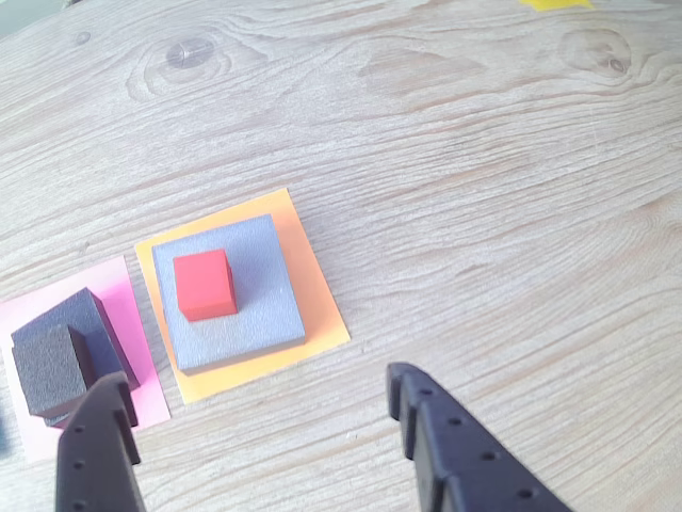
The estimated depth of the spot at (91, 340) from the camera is 31 centimeters.
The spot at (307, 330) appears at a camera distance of 35 centimeters.
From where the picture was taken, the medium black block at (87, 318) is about 32 centimeters away.
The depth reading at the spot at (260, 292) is 32 centimeters.
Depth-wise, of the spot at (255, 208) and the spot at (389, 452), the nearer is the spot at (389, 452).
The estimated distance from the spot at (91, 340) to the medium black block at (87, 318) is 2 centimeters.
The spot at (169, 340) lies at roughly 34 centimeters from the camera.
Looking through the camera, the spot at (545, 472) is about 30 centimeters away.
